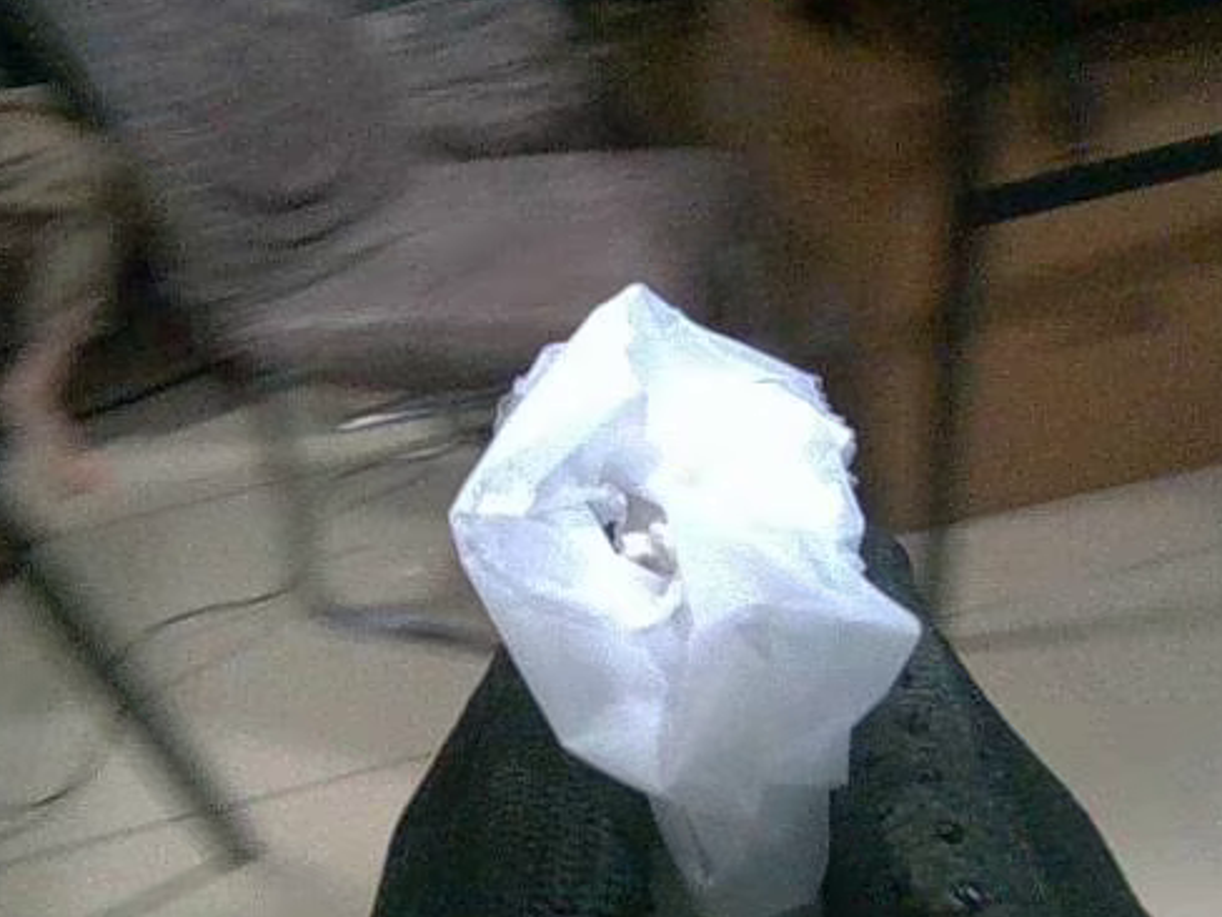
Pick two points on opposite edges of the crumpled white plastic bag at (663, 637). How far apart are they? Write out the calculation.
True size ≈ 2.8 cm
Endpoints: (552, 725), (856, 487)
Apparent size = √((856 - 552)² + (725 - 487)²) = 386 px
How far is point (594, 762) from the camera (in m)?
0.064
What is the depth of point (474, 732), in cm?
6.9
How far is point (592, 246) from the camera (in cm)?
89.2
